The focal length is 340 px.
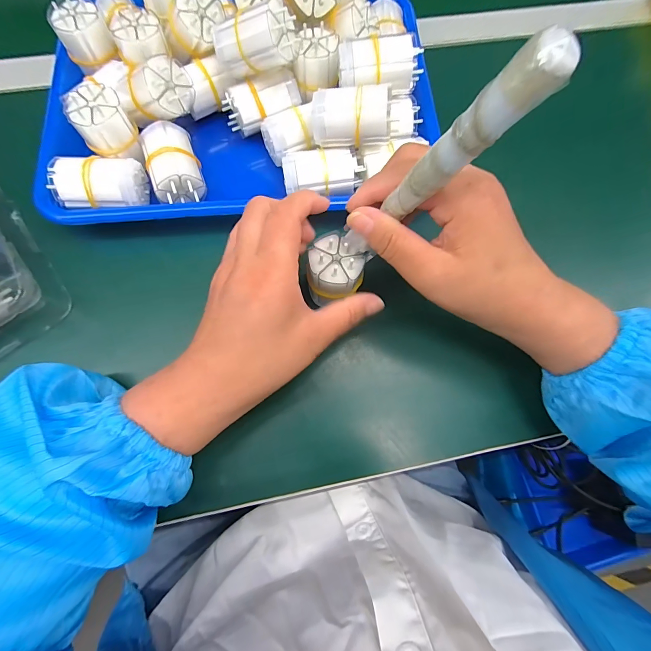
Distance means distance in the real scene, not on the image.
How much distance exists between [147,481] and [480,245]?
0.700ft

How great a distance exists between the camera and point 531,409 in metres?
0.266

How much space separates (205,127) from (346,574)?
0.396m

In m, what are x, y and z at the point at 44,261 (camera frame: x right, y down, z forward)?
(-0.228, -0.052, 0.275)

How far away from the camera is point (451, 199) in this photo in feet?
0.573

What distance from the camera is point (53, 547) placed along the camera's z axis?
16.3 centimetres

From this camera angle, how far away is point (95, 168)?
0.829 feet

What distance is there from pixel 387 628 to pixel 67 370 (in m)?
0.245

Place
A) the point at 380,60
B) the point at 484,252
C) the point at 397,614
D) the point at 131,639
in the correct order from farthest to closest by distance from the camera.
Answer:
the point at 131,639, the point at 380,60, the point at 397,614, the point at 484,252

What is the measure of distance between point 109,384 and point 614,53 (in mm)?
640

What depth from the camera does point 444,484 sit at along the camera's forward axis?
1.336 ft

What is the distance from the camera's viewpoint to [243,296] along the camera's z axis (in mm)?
192

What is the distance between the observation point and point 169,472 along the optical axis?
0.630 feet

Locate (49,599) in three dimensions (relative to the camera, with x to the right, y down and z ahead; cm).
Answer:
(-14.2, 14.1, 17.6)

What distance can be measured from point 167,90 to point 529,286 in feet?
0.939

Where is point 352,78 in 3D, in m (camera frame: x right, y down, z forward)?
(0.021, -0.191, 0.262)

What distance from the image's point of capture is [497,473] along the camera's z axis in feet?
1.829

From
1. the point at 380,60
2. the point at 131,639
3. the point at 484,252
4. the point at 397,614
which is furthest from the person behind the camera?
the point at 131,639

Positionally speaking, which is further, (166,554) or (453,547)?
(166,554)

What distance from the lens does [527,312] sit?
0.189 meters

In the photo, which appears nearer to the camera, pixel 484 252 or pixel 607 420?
pixel 484 252

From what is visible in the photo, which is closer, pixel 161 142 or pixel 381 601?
pixel 381 601

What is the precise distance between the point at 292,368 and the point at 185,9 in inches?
11.42
